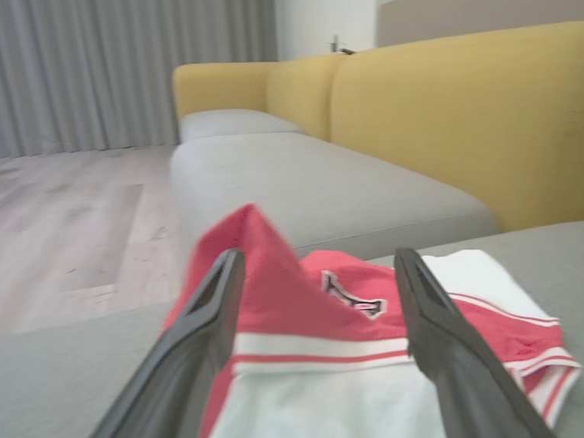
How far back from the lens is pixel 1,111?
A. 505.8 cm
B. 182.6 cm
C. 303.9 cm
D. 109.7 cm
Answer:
C. 303.9 cm
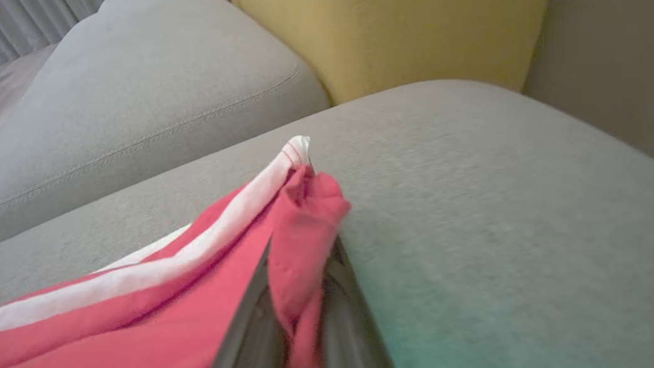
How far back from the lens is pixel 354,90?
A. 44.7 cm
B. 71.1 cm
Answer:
A. 44.7 cm
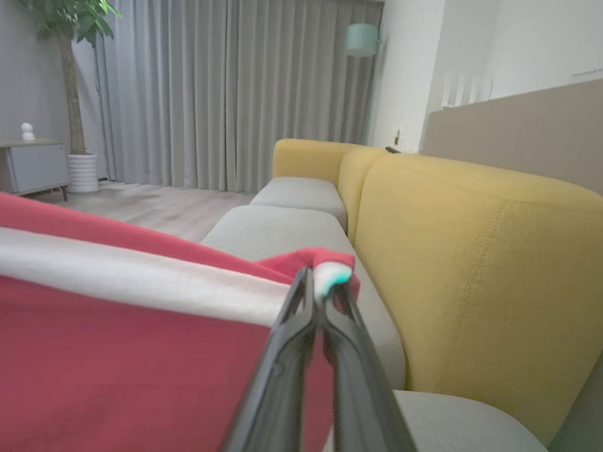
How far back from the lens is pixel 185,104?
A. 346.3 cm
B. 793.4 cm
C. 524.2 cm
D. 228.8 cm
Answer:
A. 346.3 cm
